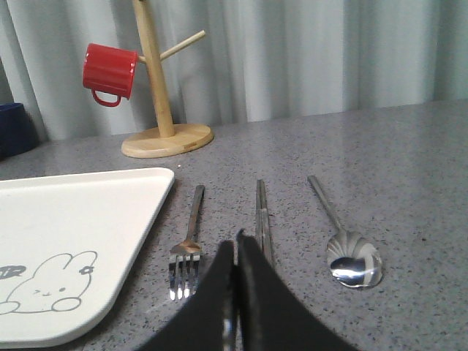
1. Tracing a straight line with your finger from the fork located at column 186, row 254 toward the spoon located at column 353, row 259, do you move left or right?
right
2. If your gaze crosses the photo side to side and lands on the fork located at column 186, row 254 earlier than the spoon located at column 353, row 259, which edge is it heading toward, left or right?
right
